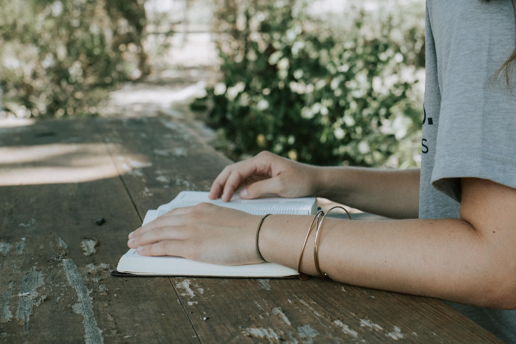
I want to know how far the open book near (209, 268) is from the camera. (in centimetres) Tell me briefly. It's roughly 81.5cm from the lens.
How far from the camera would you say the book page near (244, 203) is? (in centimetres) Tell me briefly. I'd estimate 99.7cm.
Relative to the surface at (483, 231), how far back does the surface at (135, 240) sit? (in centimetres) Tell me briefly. Roughly 13.2cm.
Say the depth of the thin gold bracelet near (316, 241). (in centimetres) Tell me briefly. Close to 77.9cm.
